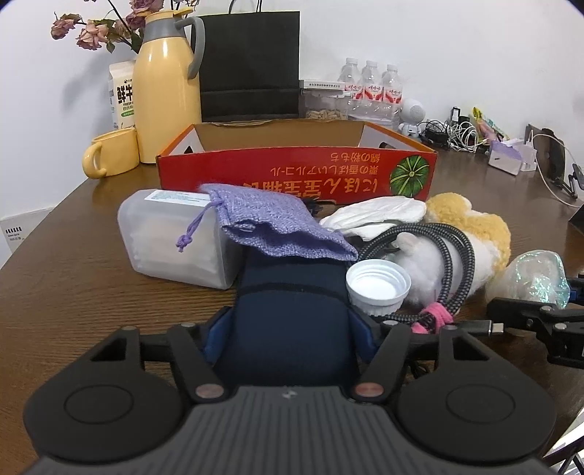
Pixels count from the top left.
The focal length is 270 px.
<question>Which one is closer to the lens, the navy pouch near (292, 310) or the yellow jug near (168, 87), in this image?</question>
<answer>the navy pouch</answer>
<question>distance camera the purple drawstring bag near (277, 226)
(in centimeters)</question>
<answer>15.0 cm</answer>
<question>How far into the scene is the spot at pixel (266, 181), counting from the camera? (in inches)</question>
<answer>11.0 in</answer>
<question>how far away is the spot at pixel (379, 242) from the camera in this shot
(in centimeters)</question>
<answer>18.3 cm</answer>
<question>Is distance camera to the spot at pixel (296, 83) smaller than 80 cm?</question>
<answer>yes</answer>
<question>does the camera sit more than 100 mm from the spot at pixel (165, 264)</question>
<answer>yes</answer>
